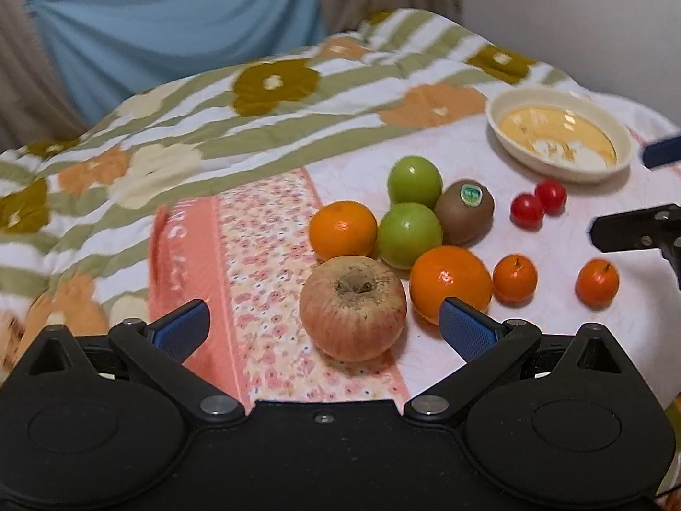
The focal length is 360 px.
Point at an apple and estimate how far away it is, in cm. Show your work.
Position in the image: (409, 230)
Edges: (379, 254), (433, 212)
Size in pixels = sqrt((433 - 379)^2 + (254 - 212)^2) = 68 px
Physical size ≈ 5.4 cm
Distance = focal length * physical size / size in pixels = 360 * 5.4 / 68 = 28.6 cm
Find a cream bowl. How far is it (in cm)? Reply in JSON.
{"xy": [518, 98], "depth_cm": 41.5}
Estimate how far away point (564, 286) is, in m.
0.24
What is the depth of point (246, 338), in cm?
26.9
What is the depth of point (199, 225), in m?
0.37
